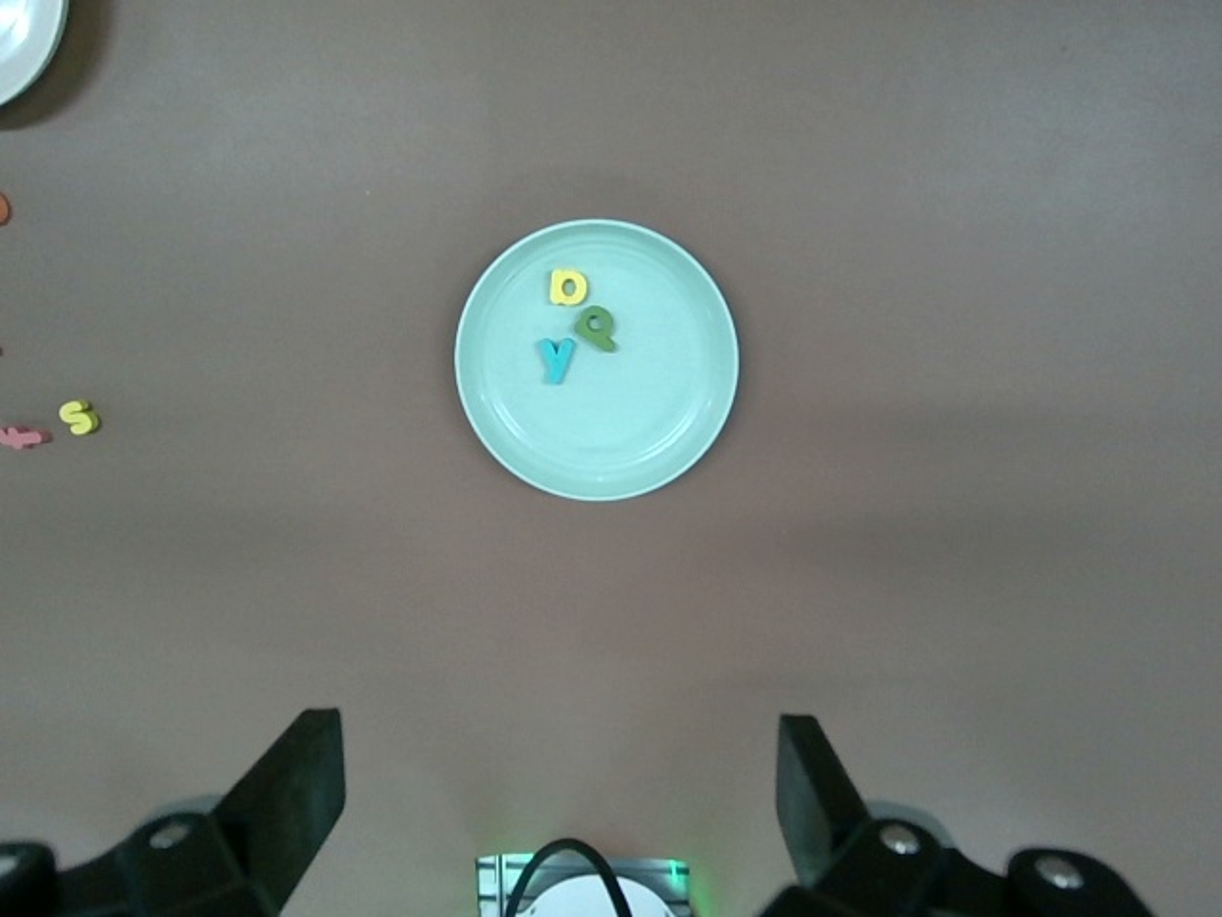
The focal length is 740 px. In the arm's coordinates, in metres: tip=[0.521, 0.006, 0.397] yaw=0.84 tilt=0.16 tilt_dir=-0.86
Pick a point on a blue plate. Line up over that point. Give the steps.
Blue plate: pixel (592, 402)
Going straight down, the gripper lands at: (606, 398)
Error right in the picture ≈ -0.009 m
Error up in the picture ≈ -0.003 m
Picture right, in the arm's axes = (cos(yaw), sin(yaw)) = (cos(0.84), sin(0.84)) = (0.667, 0.745)
Picture up, in the arm's axes = (-sin(yaw), cos(yaw)) = (-0.745, 0.667)
Move = error right × picture right + error up × picture up = -0.009 × (0.667, 0.745) + (-0.003) × (-0.745, 0.667) = (-0.004, -0.009) m
New position = tip + move = (0.521, 0.006) + (-0.004, -0.009) = (0.517, -0.003) m
Length of the move = √((-0.004)² + (-0.009)²) = 0.010 m
Lined up before moving (within 0.02 m)? 0.010 < 0.02, so yes
